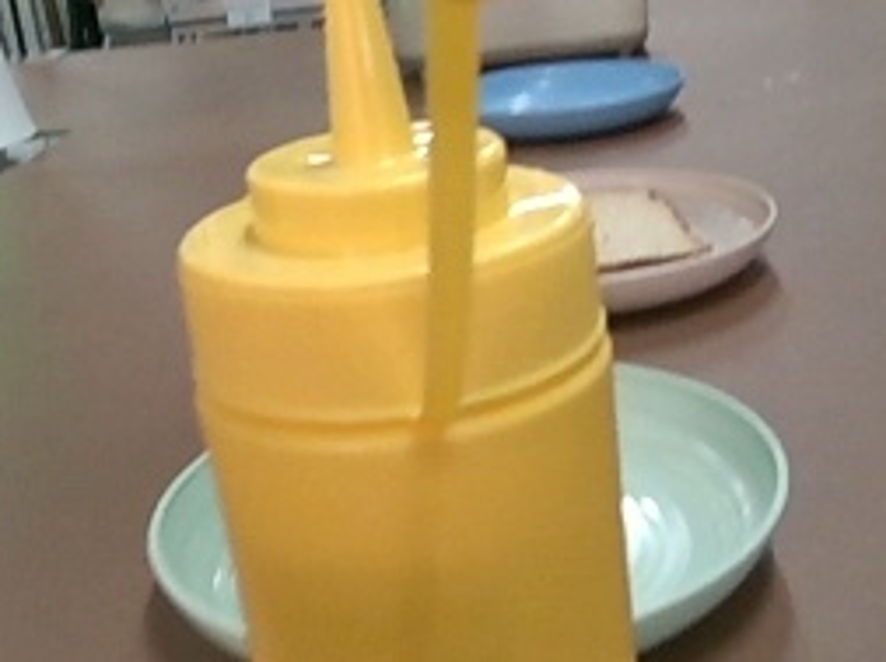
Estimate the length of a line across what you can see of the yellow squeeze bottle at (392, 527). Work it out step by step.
Real size ≈ 5.8 cm
Endpoints: (231, 560), (622, 481)
Size in the image = √((622 - 231)² + (560 - 481)²) = 399 px
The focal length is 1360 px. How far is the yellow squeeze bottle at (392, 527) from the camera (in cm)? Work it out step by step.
Distance = focal length × real size / size in the image = 1360 × 5.8 / 399 = 19.8 cm
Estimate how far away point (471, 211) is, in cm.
16.5
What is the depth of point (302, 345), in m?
0.173
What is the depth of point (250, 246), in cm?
18.3
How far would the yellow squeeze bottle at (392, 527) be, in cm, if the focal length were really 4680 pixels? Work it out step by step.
Distance = focal length × real size / size in the image = 4680 × 5.8 / 399 = 68.0 cm
